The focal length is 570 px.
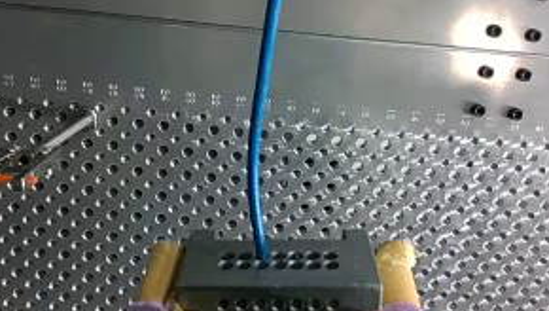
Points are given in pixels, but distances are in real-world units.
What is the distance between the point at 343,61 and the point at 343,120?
0.151 ft

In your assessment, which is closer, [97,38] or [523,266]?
[97,38]

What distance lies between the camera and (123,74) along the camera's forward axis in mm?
444

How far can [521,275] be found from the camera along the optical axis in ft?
1.623

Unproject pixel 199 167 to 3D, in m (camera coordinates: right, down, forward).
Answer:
(-0.061, 0.010, 0.467)

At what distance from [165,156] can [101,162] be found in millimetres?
52

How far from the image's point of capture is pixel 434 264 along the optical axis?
492mm

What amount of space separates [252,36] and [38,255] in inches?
10.20

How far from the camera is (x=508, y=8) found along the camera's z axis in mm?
434

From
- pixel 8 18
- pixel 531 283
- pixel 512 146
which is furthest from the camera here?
pixel 531 283

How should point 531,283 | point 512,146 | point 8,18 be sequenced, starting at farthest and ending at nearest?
point 531,283, point 512,146, point 8,18

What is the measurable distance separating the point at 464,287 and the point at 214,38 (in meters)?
0.300

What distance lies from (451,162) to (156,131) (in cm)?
24.0

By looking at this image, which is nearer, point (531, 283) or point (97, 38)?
point (97, 38)

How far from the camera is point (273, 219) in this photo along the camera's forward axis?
0.478 meters

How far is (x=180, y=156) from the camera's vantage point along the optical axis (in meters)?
0.462

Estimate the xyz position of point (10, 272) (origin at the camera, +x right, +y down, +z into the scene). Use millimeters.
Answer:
(-227, 100, 487)

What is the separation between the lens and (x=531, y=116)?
1.499ft

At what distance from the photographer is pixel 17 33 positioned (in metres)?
0.435

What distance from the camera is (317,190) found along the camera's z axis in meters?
0.471

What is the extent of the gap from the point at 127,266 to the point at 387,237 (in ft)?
0.734

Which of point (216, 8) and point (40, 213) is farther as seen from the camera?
point (40, 213)

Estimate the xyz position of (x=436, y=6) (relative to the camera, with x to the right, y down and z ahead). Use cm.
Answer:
(12.1, -11.1, 43.4)
